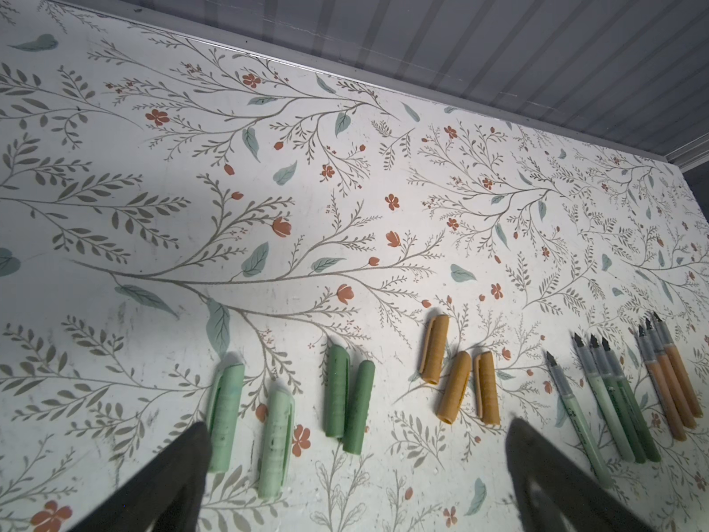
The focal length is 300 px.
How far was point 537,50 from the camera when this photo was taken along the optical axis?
387 mm

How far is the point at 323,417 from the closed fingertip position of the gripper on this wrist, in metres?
0.13

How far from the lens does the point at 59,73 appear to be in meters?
0.22

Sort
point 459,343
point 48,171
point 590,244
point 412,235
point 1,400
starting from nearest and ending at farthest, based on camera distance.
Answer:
point 1,400 < point 48,171 < point 459,343 < point 412,235 < point 590,244

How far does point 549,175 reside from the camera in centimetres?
42.2

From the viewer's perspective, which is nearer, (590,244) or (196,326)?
(196,326)

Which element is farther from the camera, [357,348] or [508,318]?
[508,318]

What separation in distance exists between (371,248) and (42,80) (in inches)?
10.69

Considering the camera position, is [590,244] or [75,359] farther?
[590,244]

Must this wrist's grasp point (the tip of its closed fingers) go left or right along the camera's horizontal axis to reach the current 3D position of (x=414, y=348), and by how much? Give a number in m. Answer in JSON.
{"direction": "right", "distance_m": 0.052}

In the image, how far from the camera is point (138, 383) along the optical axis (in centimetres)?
18.1

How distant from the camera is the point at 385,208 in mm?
295

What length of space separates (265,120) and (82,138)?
13.4cm

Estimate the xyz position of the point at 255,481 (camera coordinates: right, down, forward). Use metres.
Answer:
(-0.062, 0.126, 0.187)

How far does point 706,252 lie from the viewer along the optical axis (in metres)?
0.53

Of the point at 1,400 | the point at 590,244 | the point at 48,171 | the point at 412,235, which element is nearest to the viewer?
the point at 1,400

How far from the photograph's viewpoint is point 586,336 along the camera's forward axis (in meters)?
0.34

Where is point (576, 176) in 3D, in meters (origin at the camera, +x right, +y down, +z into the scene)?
(0.337, -0.127, 0.450)

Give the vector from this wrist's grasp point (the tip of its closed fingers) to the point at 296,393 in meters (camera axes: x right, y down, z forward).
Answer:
(-0.042, 0.034, 0.117)

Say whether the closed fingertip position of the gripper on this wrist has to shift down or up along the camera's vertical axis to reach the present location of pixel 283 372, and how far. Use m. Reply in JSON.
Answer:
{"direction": "down", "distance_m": 0.020}

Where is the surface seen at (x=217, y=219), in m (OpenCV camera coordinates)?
(-0.106, -0.034, 0.230)

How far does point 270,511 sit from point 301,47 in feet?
1.35

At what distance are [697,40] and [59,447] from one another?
769 mm

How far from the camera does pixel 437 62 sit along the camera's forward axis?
387 mm

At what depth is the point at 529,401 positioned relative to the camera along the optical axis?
283 mm

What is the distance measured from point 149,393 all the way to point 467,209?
1.068 feet

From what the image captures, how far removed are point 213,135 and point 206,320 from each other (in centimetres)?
14.7
